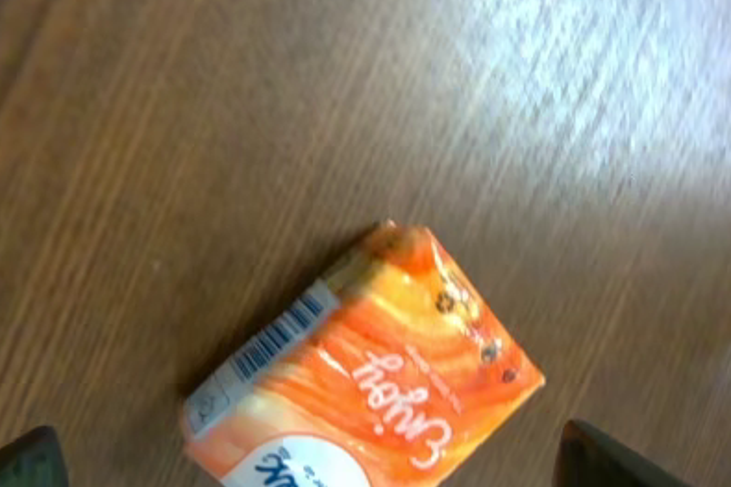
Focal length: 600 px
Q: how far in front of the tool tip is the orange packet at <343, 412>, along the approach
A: Still 33 mm.
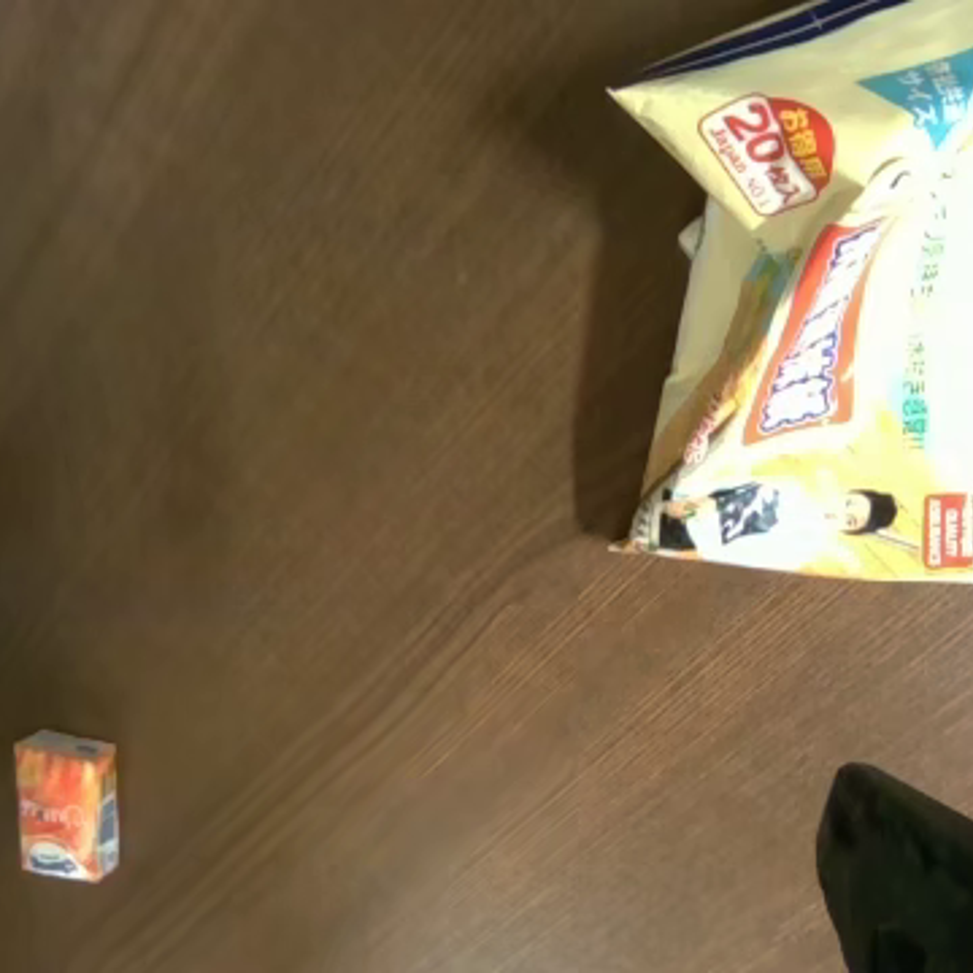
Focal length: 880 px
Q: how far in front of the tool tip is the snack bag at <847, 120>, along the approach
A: Still 190 mm.
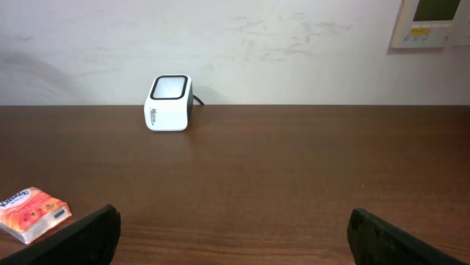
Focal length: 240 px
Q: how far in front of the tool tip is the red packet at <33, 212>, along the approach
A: Still 146 mm.
